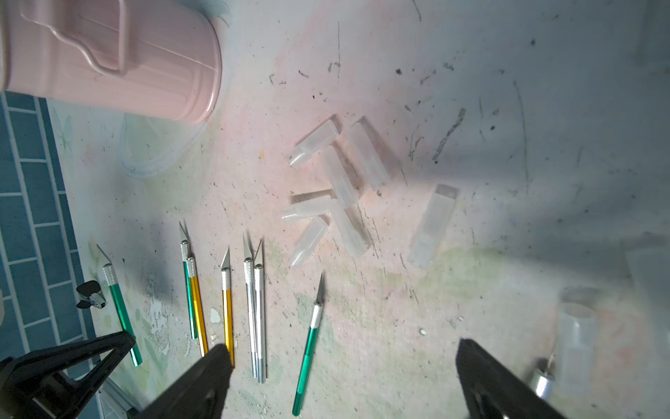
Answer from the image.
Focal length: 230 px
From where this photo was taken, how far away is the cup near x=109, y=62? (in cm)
~14.7 cm
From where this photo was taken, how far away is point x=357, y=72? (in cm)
~14.9 cm
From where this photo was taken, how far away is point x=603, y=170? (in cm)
~10.2 cm
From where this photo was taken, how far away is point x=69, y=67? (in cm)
~13.9 cm
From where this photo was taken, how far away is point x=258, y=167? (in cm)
~20.4 cm
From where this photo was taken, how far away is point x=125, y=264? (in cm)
~38.6 cm
